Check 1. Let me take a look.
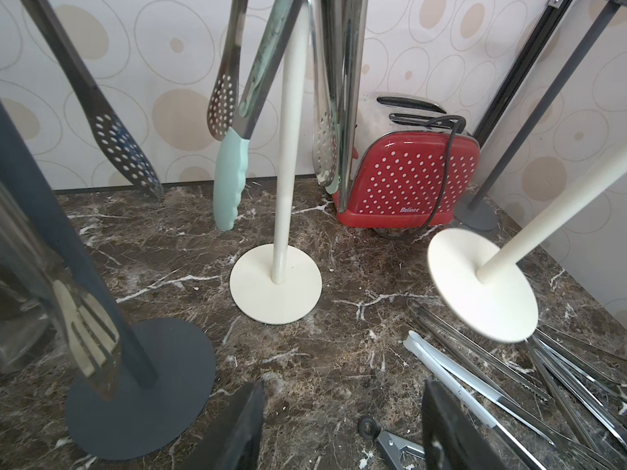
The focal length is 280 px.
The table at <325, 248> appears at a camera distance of 51 centimetres.
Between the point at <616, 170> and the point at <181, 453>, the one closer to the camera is the point at <616, 170>.
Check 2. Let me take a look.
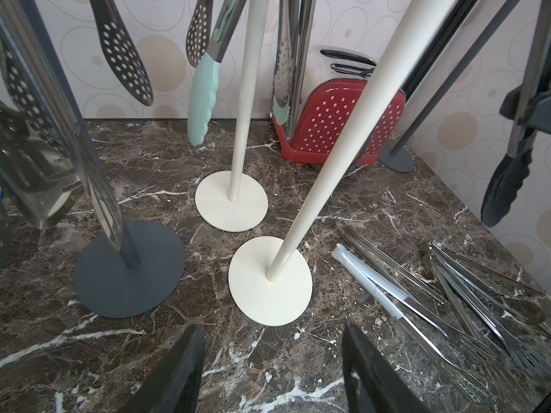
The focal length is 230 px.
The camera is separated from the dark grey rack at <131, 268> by 32 centimetres.
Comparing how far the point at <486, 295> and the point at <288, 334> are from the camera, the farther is the point at <486, 295>.
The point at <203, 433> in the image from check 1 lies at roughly 31 centimetres from the camera.
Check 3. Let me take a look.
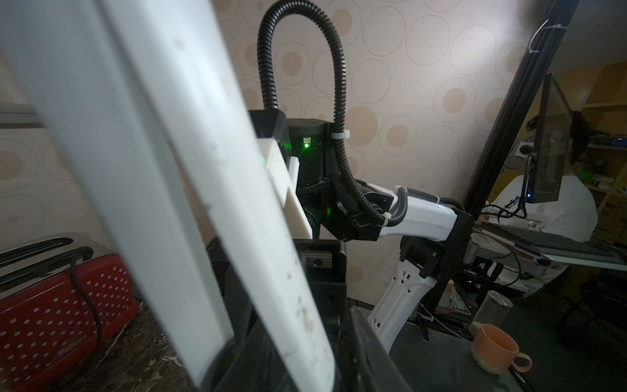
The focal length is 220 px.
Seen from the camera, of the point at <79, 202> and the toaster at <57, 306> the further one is the point at <79, 202>.
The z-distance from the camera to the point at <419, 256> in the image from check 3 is 42 centimetres.
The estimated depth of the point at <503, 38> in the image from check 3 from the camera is 53 centimetres.
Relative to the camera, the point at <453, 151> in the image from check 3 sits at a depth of 62 centimetres.
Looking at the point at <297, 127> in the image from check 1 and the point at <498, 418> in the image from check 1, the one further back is the point at <498, 418> in the image from check 1.
